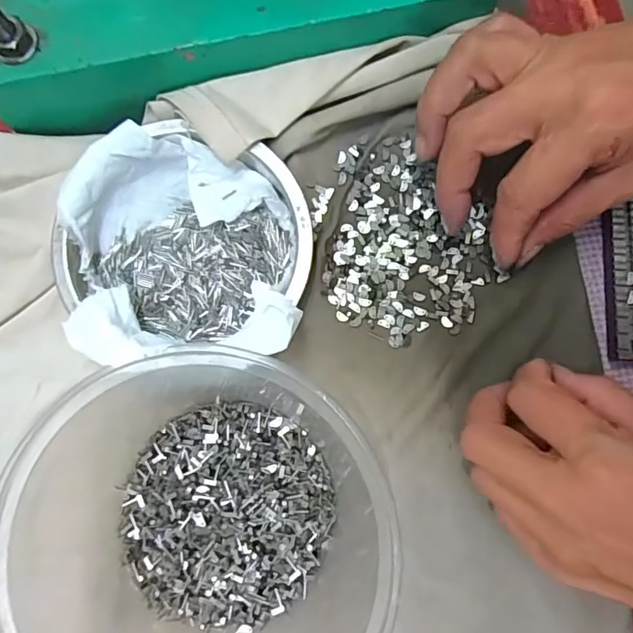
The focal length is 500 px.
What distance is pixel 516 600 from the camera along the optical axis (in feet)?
0.755

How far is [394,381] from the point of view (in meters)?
0.246

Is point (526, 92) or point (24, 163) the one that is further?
point (24, 163)

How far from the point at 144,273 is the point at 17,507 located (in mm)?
124

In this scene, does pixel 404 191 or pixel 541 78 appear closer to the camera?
pixel 541 78

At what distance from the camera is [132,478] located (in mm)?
237

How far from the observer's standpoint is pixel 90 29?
0.228 metres

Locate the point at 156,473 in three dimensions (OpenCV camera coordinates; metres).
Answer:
(-0.076, 0.074, 0.235)

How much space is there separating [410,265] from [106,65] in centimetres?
17.3

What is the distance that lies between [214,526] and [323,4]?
24.4cm

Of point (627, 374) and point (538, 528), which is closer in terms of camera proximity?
point (538, 528)

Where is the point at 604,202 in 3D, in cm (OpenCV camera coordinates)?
(12.6, -5.0, 21.6)

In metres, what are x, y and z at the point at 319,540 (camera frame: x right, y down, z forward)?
(0.001, 0.107, 0.236)

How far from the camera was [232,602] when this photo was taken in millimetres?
220

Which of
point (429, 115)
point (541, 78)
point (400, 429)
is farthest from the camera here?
point (400, 429)

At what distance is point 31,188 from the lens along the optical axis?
251 mm

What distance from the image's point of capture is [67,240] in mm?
239

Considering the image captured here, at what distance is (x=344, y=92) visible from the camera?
0.816 ft

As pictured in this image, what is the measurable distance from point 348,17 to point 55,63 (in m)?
0.137

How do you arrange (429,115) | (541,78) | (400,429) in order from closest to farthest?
(541,78)
(429,115)
(400,429)

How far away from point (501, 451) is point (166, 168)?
0.213 metres

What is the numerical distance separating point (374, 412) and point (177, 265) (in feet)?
0.415

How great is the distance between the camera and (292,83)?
0.815 feet
